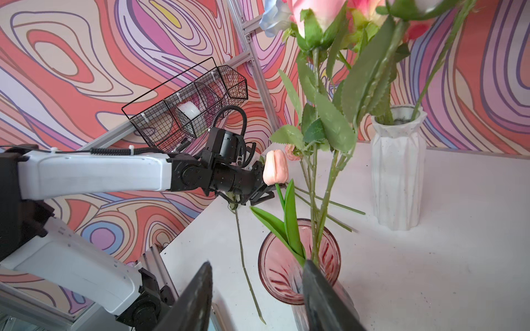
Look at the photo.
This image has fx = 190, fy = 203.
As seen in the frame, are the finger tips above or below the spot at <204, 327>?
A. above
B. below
A
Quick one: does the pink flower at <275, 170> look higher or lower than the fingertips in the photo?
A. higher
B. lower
A
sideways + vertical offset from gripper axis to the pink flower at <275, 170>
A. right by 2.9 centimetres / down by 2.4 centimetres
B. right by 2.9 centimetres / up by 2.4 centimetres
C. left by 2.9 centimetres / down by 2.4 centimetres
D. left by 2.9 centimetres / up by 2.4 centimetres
A
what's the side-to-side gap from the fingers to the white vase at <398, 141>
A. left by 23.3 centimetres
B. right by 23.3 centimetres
B
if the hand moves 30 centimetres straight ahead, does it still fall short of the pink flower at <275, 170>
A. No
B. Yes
A
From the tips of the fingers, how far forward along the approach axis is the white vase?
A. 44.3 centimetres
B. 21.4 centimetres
B
